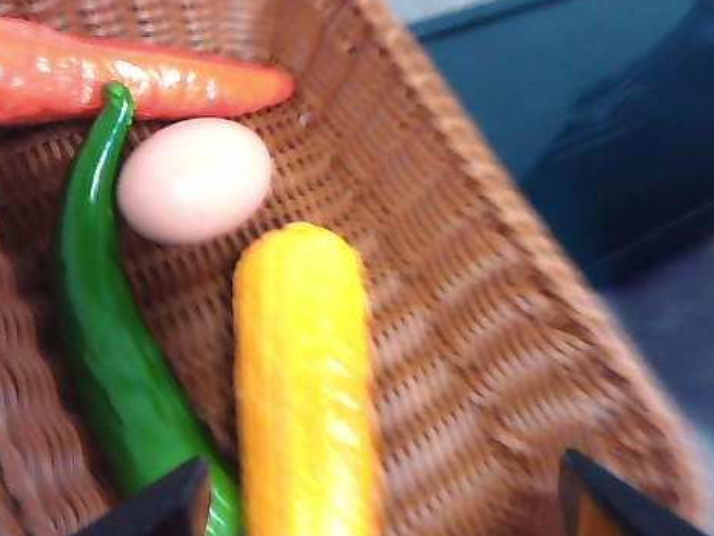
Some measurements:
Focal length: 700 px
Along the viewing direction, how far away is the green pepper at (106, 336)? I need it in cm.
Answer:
Around 23.4 centimetres.
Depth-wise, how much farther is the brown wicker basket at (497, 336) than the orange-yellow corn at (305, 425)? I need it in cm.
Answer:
Around 4.8 centimetres.
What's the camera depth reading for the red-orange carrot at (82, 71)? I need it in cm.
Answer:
Around 25.8 centimetres.
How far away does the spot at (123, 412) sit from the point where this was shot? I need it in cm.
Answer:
Around 22.4 centimetres.
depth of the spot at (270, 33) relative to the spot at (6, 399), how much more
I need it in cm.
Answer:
Around 13.1 centimetres.
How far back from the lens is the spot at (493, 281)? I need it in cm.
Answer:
Around 26.9 centimetres.
